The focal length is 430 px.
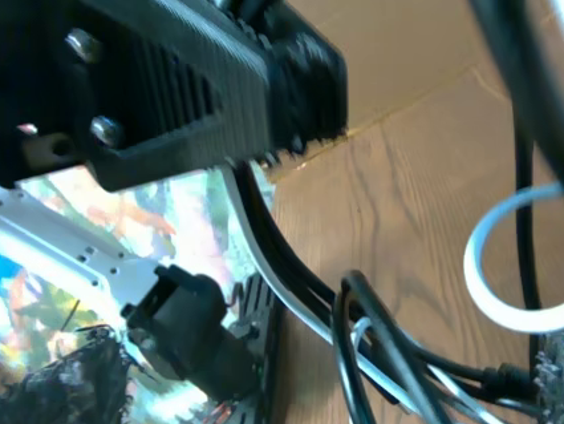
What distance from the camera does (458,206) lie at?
1.659 ft

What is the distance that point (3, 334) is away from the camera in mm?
1336

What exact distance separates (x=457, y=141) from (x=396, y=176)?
104 millimetres

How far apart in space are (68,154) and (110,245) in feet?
0.994

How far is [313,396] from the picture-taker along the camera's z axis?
42.6 cm

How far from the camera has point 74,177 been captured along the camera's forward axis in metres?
1.040

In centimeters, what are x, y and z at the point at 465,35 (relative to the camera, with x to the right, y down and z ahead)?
(34.5, -33.2, 77.9)

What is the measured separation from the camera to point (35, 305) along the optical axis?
1269 millimetres

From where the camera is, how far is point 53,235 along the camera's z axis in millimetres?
408

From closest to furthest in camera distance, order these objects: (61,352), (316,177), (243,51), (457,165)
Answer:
(243,51) < (457,165) < (316,177) < (61,352)

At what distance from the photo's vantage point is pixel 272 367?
48.2 cm

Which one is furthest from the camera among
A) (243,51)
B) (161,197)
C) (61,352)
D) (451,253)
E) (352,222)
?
(61,352)

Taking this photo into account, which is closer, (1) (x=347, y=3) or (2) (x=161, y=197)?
(1) (x=347, y=3)

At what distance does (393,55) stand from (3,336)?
1.340 metres

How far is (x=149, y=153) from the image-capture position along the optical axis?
0.107m

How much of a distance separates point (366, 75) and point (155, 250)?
67.1cm

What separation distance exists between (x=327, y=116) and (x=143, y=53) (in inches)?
1.74

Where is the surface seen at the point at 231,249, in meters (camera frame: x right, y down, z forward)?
(-0.123, 0.093, 1.101)

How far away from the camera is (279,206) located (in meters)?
0.850

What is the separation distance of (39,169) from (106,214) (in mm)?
1011

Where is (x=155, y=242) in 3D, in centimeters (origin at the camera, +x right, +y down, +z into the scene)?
(-31.1, 7.7, 111.2)

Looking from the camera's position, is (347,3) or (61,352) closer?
(347,3)

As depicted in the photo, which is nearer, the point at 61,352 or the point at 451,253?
the point at 451,253
